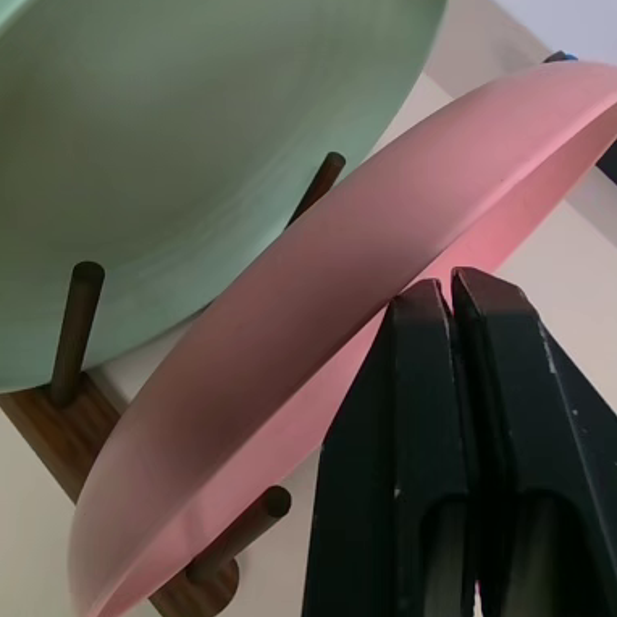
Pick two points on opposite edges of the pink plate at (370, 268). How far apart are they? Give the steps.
Physical size ≈ 13.5 cm
Edges: (69, 570), (578, 61)
Size in pixels = √((578 - 69)² + (570 - 61)²) = 720 px
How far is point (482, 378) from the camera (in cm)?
7.0
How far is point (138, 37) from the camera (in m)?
0.16
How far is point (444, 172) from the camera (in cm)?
9.7
